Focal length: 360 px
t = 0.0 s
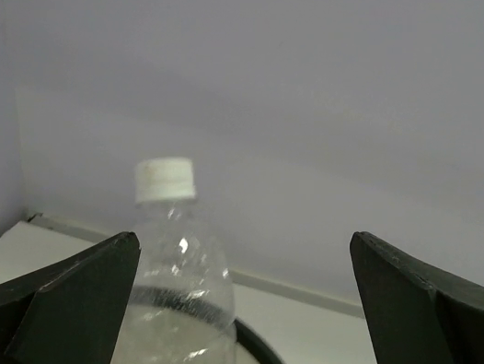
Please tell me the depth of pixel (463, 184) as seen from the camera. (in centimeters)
It's about 48.6 cm away.
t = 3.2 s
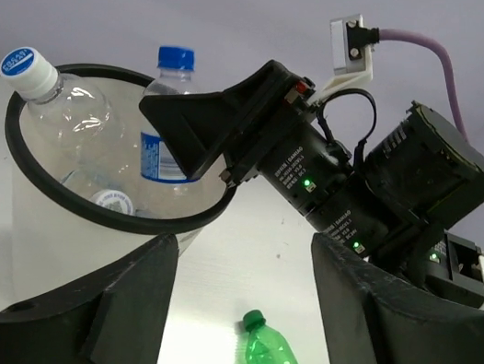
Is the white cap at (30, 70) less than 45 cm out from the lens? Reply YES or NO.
YES
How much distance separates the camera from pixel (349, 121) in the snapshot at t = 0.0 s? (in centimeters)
Around 46.9 cm.
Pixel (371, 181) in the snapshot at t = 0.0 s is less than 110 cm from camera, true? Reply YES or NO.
YES
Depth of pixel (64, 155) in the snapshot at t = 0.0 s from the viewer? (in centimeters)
55.8 cm from the camera.
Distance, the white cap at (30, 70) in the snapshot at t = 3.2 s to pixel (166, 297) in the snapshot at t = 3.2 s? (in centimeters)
roughly 21.4 cm
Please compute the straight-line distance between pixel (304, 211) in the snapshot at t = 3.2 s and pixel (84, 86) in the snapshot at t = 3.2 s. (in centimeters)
Best guess: 20.7 cm.
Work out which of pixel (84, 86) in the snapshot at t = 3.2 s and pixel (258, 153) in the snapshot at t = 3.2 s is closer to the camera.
Pixel (258, 153) in the snapshot at t = 3.2 s sits closer.
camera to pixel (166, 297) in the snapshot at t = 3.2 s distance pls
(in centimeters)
It's about 13.3 cm away.
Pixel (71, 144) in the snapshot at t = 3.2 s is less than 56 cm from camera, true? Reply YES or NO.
YES
